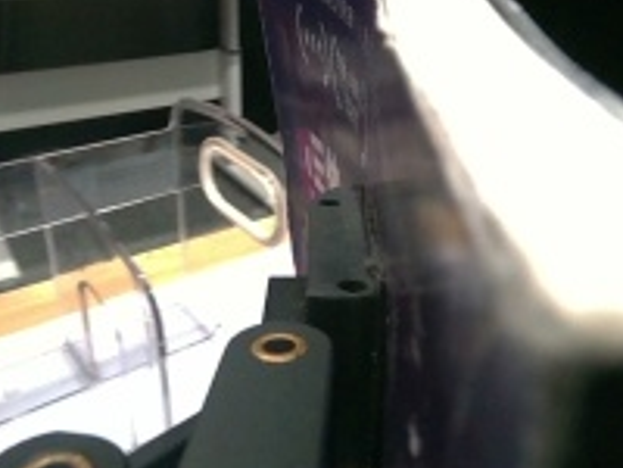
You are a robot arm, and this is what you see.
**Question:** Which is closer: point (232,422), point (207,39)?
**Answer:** Point (232,422).

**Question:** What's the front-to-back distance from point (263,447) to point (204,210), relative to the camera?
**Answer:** 328 millimetres.

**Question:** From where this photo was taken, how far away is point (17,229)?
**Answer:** 344 millimetres.

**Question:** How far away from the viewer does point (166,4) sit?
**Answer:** 1920 millimetres.

